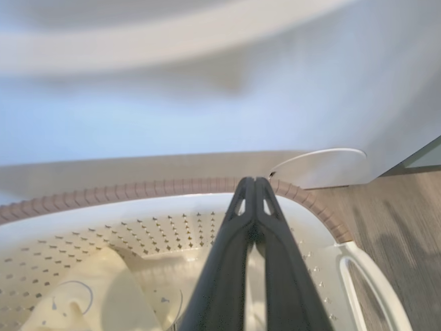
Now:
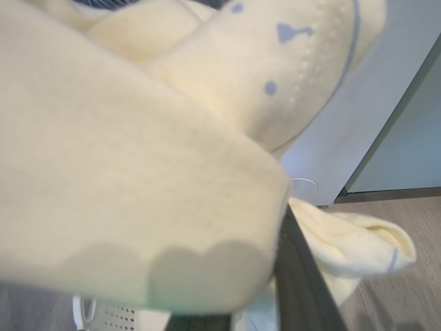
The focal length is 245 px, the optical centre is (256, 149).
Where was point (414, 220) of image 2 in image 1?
out of view
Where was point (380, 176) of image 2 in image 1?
out of view
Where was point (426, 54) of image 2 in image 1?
out of view
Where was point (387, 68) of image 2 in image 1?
out of view
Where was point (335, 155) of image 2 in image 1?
[438, 101]
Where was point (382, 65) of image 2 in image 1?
out of view
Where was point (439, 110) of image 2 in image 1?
out of view
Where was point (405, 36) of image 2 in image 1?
out of view
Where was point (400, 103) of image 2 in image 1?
out of view
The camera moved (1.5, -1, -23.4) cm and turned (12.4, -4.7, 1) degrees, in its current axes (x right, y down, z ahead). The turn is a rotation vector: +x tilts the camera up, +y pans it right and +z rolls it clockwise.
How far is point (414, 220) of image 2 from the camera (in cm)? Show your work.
Match in image 1: out of view, so can't triangulate
Depth ≈ 56.8 cm
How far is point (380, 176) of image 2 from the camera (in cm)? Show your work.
Match in image 1: out of view, so can't triangulate
Depth ≈ 46.3 cm
